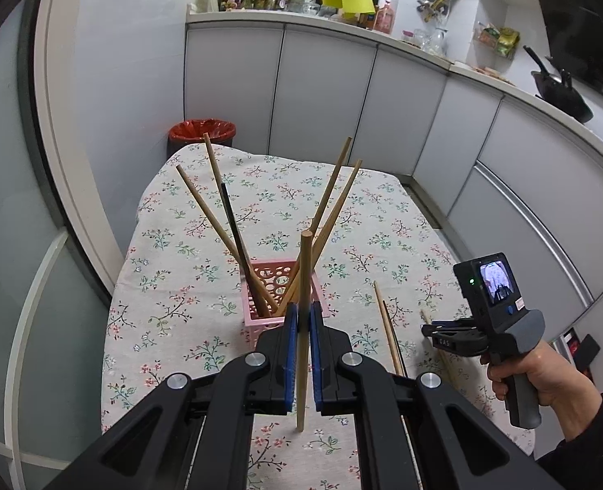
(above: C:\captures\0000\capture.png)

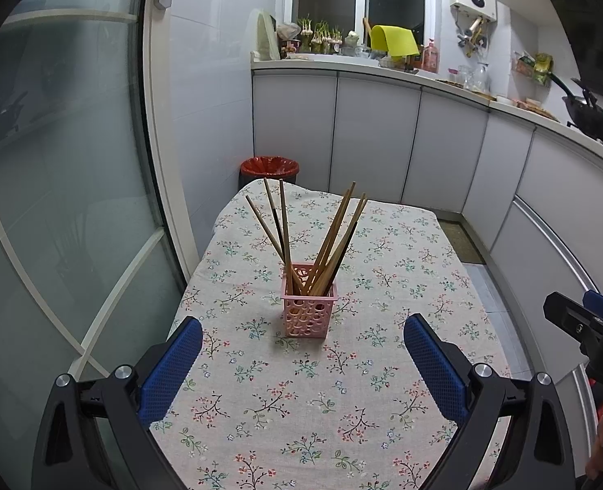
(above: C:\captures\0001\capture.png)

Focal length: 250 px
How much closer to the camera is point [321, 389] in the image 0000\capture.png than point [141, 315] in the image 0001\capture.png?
0.276 meters
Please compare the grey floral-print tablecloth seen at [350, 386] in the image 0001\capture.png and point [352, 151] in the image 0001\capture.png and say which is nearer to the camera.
the grey floral-print tablecloth seen at [350, 386] in the image 0001\capture.png
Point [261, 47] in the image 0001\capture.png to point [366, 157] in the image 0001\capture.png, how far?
0.784 meters
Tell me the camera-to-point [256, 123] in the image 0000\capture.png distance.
1.004 meters
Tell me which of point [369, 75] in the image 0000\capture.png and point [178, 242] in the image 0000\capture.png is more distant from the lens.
point [369, 75] in the image 0000\capture.png
